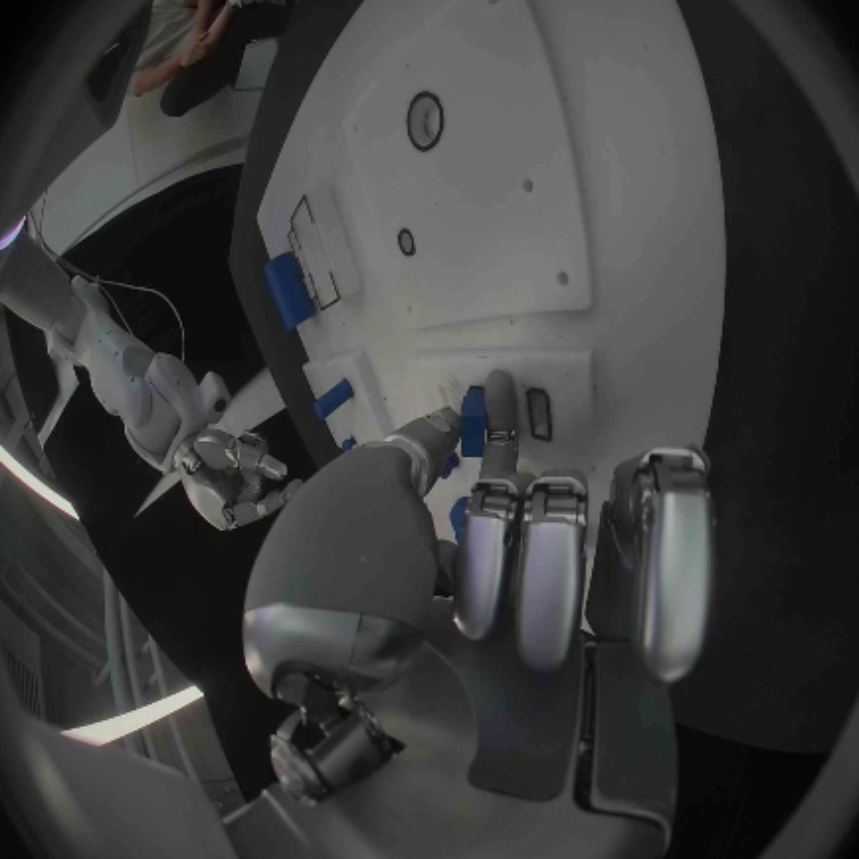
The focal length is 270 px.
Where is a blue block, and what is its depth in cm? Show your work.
Location: (286, 278)
Edge pixels: (277, 258), (300, 321)
Size in pixels = √((300 - 277)² + (321 - 258)²) = 67 px
Actual size ≈ 5.4 cm
Depth = focal length × actual size / size in pixels = 270 × 5.4 / 67 = 21.8 cm
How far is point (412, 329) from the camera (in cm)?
16.5
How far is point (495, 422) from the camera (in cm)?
12.2
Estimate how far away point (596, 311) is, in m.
0.089
